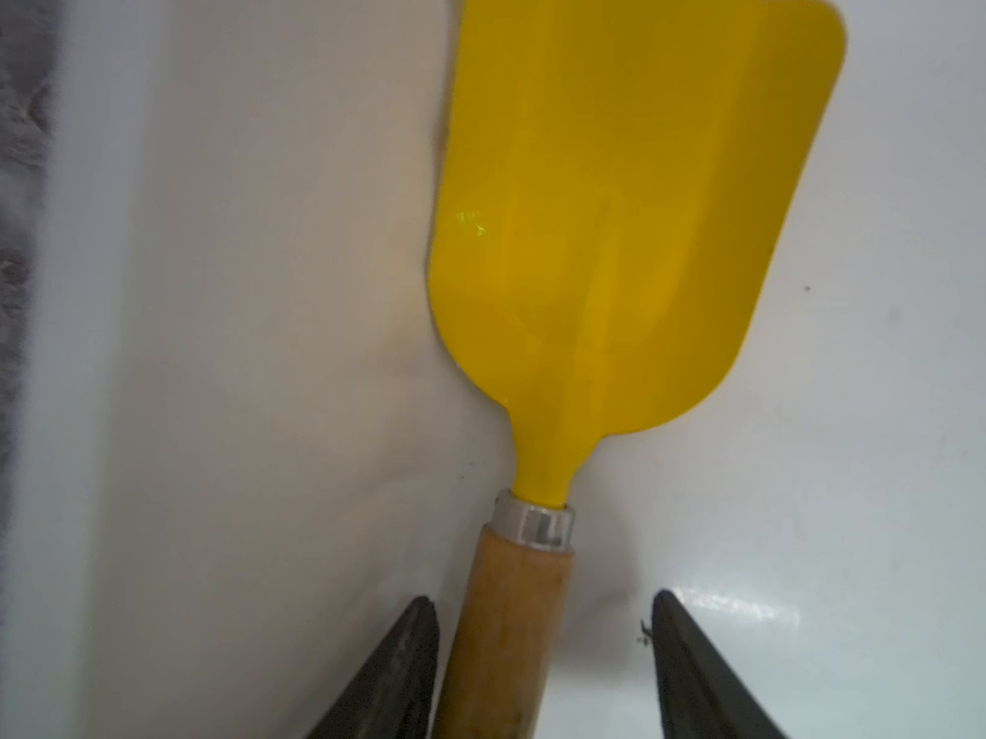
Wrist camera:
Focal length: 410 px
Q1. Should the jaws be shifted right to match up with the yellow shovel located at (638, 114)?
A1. Yes.

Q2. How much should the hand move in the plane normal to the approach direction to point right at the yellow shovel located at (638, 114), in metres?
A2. 0.019 metres right / 0.095 metres up.

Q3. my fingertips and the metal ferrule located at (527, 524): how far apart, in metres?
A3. 0.028 metres.

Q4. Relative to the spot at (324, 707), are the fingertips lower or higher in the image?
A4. Higher.

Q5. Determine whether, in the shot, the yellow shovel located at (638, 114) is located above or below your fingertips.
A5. Above.

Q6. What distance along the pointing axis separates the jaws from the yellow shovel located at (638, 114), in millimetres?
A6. 35 millimetres.

